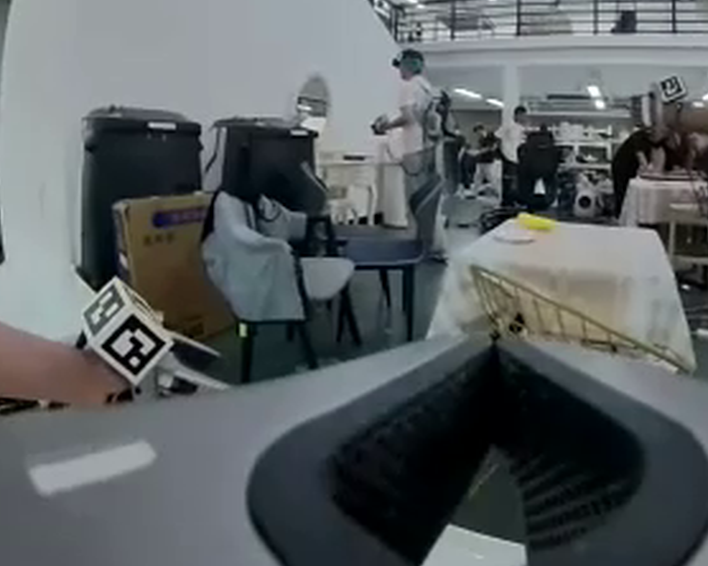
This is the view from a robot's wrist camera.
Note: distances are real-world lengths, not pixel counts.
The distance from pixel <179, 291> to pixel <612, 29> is 6.17 meters.
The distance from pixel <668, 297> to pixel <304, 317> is 1.14 meters.
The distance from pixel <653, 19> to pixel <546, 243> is 5.55 meters.
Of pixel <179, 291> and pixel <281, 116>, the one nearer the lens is pixel <179, 291>.
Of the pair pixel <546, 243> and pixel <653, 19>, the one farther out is pixel <653, 19>.
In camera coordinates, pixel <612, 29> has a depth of 3.93 meters.
